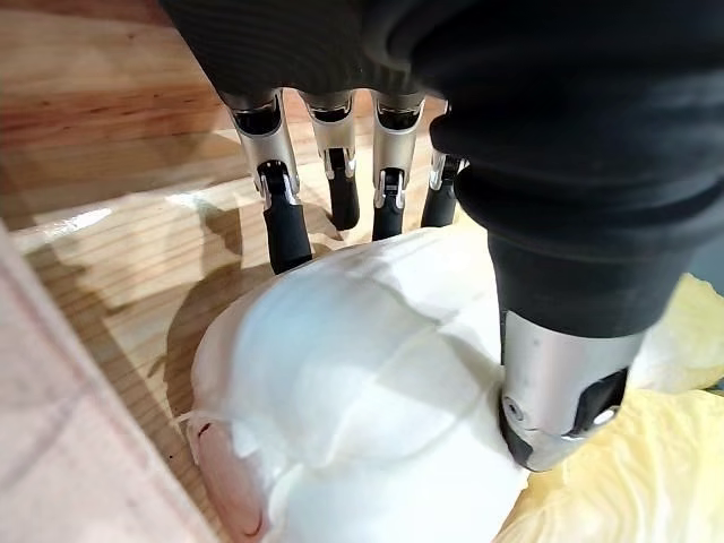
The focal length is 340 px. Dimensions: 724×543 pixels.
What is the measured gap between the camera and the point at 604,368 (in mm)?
69

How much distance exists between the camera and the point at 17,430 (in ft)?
0.279

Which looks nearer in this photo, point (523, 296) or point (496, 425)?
point (523, 296)

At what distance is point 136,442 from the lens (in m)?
0.100

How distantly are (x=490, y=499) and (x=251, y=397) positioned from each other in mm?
68

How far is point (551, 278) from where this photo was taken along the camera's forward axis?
2.45 inches

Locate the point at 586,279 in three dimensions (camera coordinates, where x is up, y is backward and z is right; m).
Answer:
(0.000, -0.059, 0.037)

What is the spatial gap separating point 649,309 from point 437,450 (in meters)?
0.057

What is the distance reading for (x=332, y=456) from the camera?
8.1 centimetres

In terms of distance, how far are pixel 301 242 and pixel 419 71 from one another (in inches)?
3.45

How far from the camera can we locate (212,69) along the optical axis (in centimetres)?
8.5

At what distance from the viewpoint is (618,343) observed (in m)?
0.065

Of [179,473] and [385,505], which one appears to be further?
[179,473]

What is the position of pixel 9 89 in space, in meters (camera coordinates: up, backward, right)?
(0.052, -0.091, -0.099)

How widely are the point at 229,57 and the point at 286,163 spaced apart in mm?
49

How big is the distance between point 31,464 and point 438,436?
10.4 cm

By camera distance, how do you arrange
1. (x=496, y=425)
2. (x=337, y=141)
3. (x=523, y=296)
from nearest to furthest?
(x=523, y=296) → (x=496, y=425) → (x=337, y=141)

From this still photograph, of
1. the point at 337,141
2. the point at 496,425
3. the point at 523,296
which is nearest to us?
the point at 523,296

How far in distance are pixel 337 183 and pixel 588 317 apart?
124mm

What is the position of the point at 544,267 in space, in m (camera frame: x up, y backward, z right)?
(0.002, -0.062, 0.031)

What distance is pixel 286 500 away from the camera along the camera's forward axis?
77mm

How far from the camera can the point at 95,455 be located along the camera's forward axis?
3.66 inches
